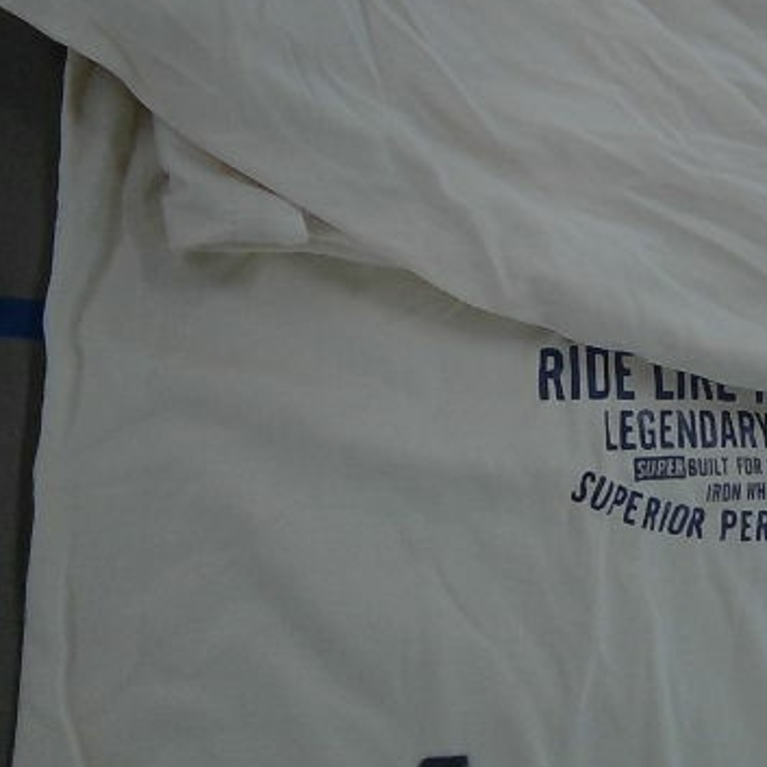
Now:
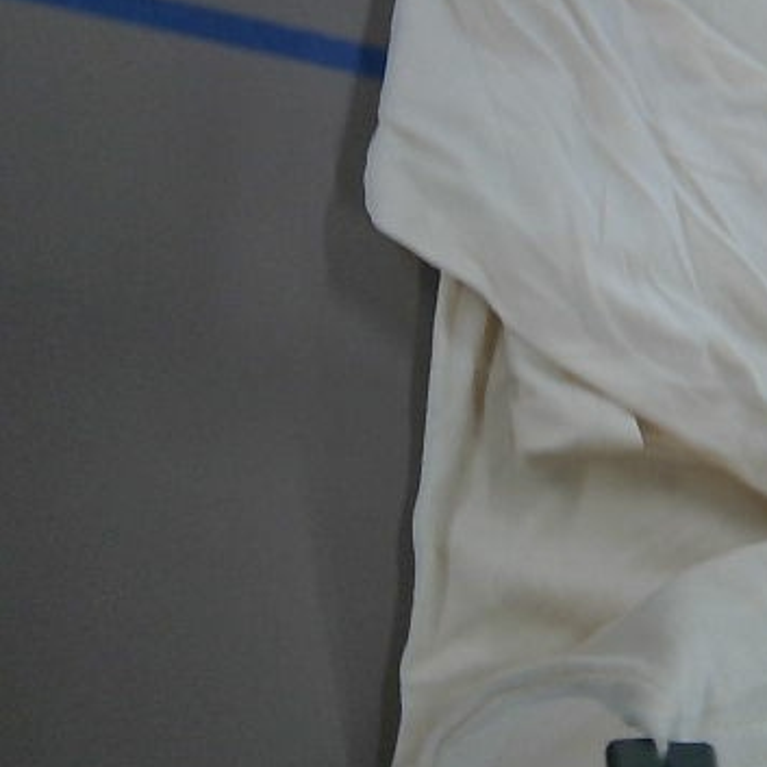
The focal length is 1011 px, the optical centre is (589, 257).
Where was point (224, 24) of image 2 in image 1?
out of view
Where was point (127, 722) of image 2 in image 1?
out of view
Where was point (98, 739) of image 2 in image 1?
out of view
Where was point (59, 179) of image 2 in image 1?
out of view
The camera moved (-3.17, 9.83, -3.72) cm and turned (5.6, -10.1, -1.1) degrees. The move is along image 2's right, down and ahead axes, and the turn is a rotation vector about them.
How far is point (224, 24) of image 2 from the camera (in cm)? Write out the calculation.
Match in image 1: out of view, so can't triangulate
Depth by eye: about 30.0 cm
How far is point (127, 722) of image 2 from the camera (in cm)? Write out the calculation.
Match in image 1: out of view, so can't triangulate
Depth by eye: about 25.7 cm
